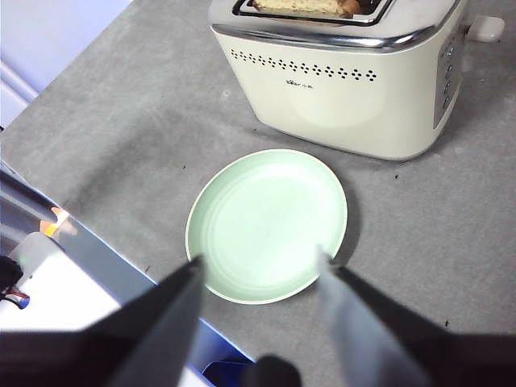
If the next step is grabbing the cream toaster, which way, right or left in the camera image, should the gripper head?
right
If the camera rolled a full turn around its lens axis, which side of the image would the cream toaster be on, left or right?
right
